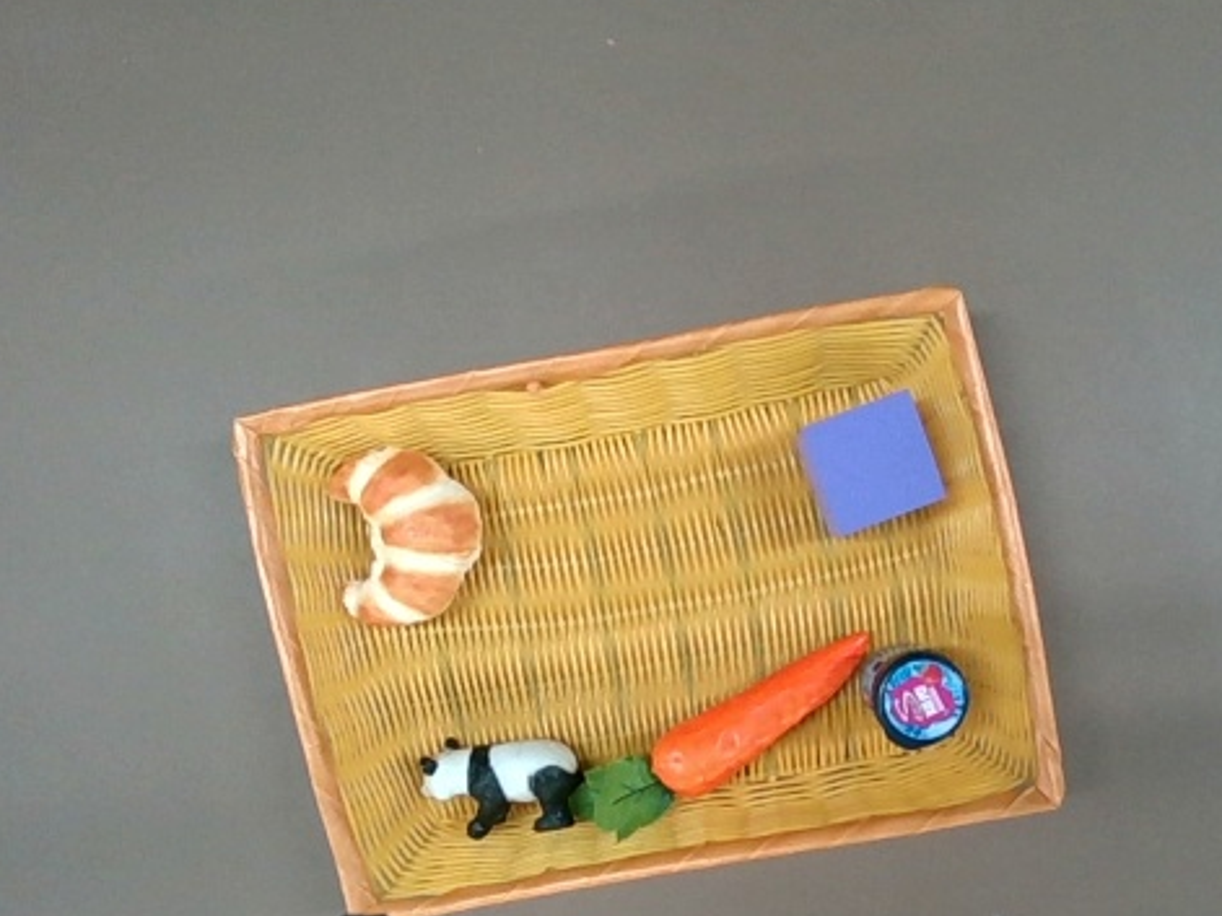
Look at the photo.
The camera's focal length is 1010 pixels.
<question>Does a 20 inches opening suffice to grasp the basket across its width? Write 1 for yes and 0 for no.</question>
<answer>1</answer>
<question>How long is the basket? Reply in plain English.</question>
<answer>Around 16 inches, longest side.</answer>
<question>What depth does the camera see the croissant at? Reply in plain English.</question>
<answer>The croissant sits about 21 inches away.</answer>
